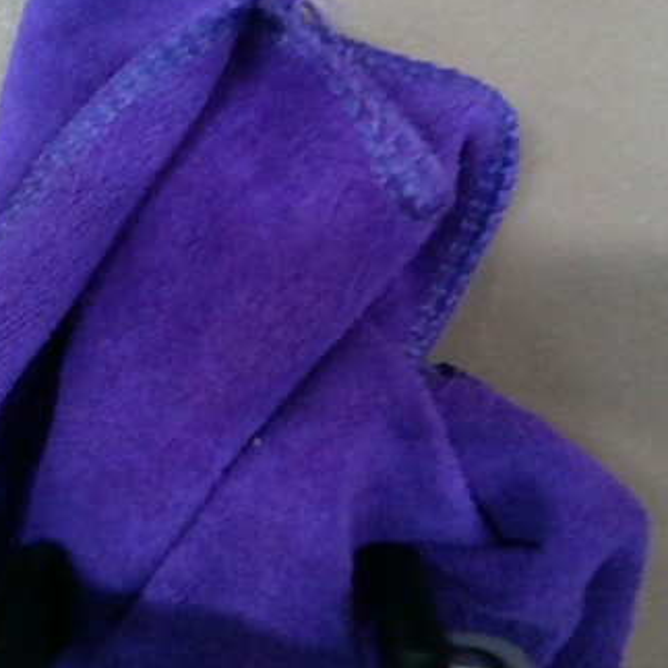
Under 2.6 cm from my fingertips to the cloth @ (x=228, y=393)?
No
